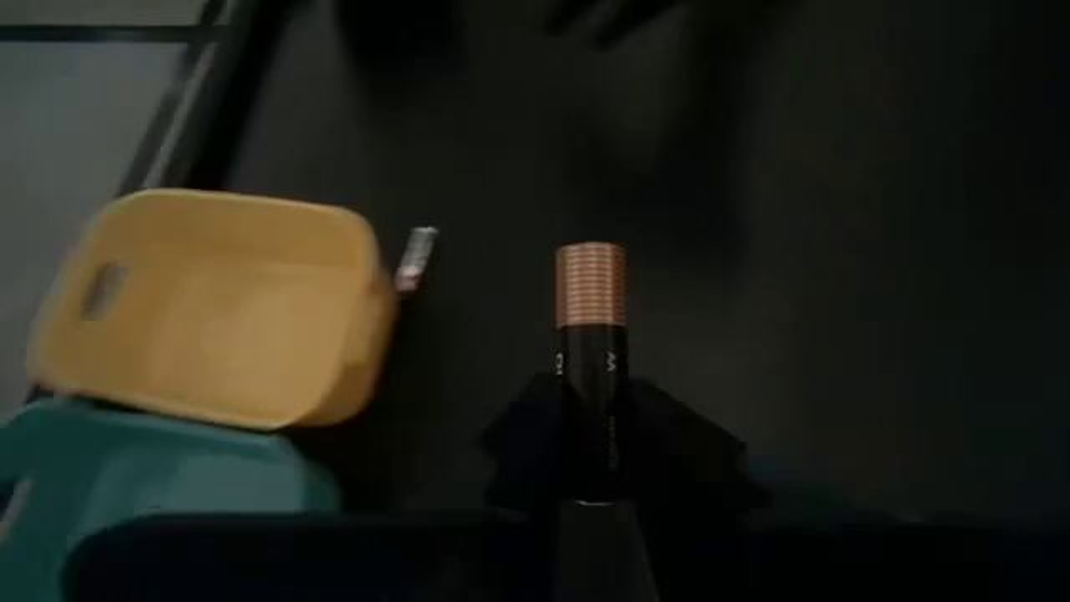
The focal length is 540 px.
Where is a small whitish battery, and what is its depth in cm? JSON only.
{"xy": [417, 258], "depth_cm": 30.5}
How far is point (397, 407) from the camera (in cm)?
28.3
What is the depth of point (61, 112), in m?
1.542
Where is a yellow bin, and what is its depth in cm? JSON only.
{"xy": [218, 326], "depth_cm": 30.8}
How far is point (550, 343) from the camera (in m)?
0.286
